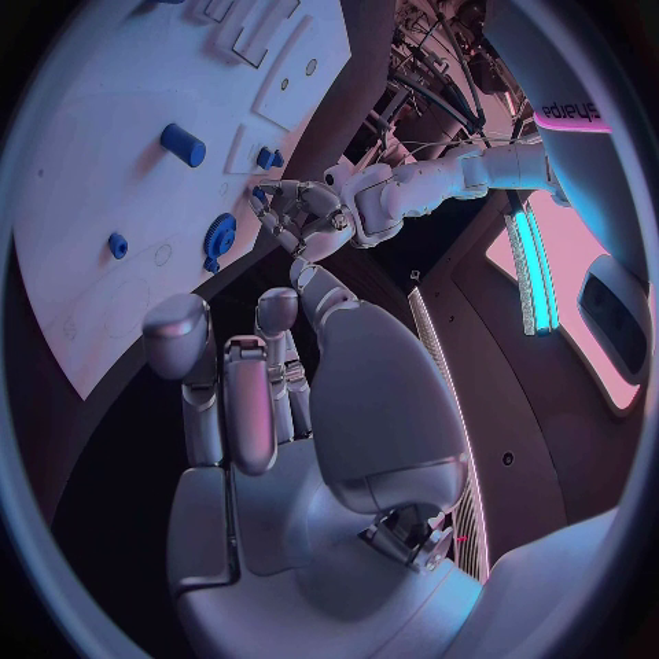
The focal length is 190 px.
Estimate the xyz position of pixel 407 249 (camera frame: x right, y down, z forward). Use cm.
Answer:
(124.0, -96.4, 255.8)

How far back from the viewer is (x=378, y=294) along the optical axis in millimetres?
2091

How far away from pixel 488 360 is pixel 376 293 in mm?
1308

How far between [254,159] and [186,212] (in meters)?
0.111

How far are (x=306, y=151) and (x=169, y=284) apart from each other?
1.193ft

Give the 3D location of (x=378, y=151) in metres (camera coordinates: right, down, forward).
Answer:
(0.515, -1.375, 1.449)

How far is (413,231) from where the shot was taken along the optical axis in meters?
2.460

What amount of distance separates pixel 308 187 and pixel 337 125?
30.4cm

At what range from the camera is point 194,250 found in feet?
0.708

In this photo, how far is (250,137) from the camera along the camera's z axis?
171 mm

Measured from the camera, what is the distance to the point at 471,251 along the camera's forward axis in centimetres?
197.5

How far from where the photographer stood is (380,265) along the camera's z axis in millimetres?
2638

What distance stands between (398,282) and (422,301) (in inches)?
18.17

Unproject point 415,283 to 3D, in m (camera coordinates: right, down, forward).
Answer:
(1.417, -0.569, 2.690)

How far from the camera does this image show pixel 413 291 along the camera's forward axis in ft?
8.789

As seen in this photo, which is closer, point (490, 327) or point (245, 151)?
point (245, 151)

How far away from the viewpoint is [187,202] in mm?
154

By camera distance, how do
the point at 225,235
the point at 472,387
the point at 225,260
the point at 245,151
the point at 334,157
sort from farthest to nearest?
the point at 472,387 → the point at 334,157 → the point at 225,260 → the point at 225,235 → the point at 245,151

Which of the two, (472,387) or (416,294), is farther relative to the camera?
(416,294)

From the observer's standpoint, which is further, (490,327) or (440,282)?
(440,282)

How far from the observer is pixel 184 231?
0.177 m

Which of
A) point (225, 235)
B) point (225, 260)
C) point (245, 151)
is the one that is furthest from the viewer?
point (225, 260)

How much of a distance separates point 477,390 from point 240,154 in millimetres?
1871
